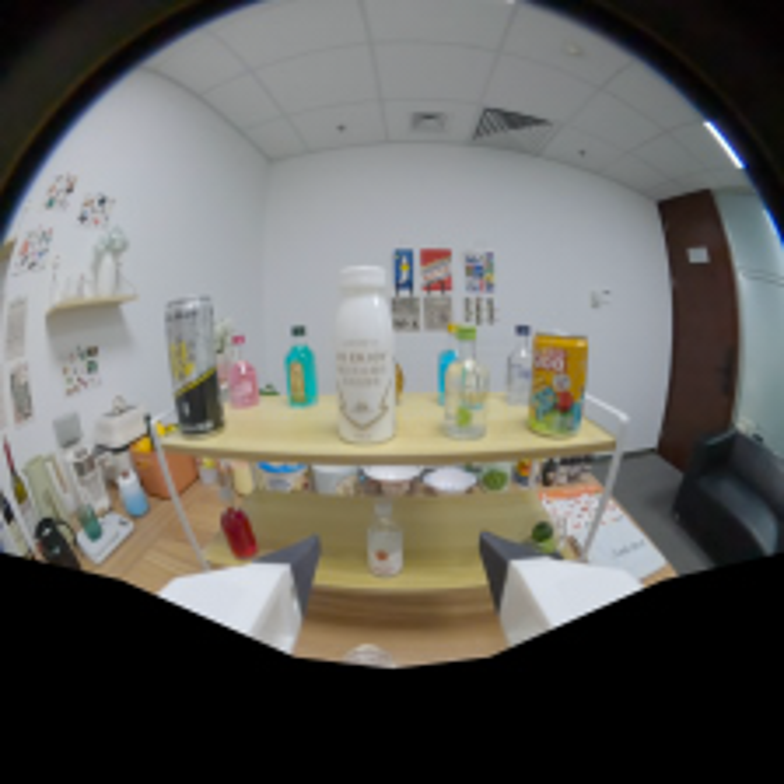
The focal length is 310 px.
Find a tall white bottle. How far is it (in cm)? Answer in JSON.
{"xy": [365, 355], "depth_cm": 24.1}
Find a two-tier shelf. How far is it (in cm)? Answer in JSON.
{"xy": [421, 442], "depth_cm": 26.2}
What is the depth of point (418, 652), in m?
0.31
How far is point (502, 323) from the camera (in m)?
1.99
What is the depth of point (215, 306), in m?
1.44
